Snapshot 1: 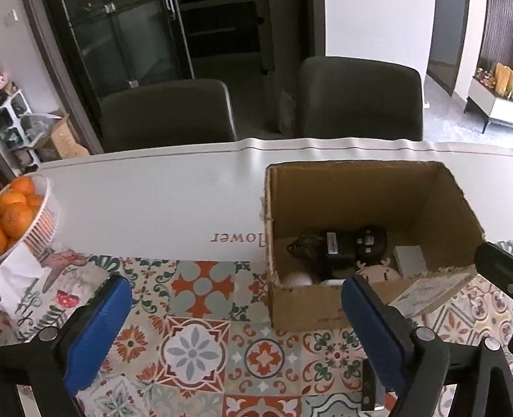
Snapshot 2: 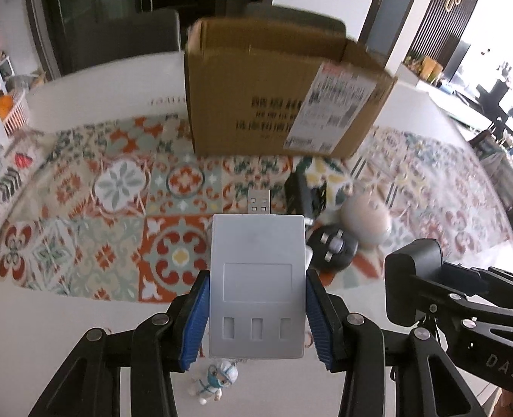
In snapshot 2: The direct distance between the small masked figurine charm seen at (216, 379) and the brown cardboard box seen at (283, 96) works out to 28.1 cm.
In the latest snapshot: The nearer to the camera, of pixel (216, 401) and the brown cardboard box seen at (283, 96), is pixel (216, 401).
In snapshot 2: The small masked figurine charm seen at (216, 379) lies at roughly 15.7 cm from the camera.
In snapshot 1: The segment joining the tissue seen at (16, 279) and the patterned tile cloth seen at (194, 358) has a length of 28.0 cm.
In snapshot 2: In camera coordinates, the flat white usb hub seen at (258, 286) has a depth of 10.9 cm.
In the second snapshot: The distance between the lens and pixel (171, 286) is 21.7 cm.
